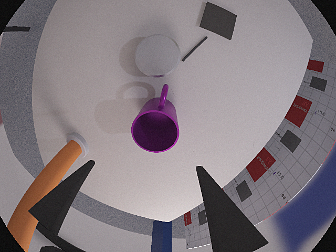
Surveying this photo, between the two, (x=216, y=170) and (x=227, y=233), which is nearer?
(x=227, y=233)

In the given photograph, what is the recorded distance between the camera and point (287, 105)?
0.247 meters

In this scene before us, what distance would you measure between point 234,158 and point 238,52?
0.310 meters

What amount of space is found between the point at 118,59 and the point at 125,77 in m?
0.045

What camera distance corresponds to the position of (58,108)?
261mm

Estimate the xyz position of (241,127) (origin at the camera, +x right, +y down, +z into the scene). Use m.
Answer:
(0.205, 0.005, 0.285)

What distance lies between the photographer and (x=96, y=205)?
1.822 m

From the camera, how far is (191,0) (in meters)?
0.149

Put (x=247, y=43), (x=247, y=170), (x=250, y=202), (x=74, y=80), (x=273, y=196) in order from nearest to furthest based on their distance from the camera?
1. (x=247, y=43)
2. (x=74, y=80)
3. (x=273, y=196)
4. (x=250, y=202)
5. (x=247, y=170)

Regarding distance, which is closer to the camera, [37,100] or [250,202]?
[37,100]

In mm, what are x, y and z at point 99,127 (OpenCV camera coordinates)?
(-190, 4, 288)

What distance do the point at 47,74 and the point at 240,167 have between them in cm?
72.7

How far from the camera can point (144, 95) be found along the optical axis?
0.825ft

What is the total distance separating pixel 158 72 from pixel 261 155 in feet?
1.837

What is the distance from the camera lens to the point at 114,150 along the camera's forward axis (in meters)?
0.321

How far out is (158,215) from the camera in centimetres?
53.3

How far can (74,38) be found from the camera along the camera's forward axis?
17.5cm
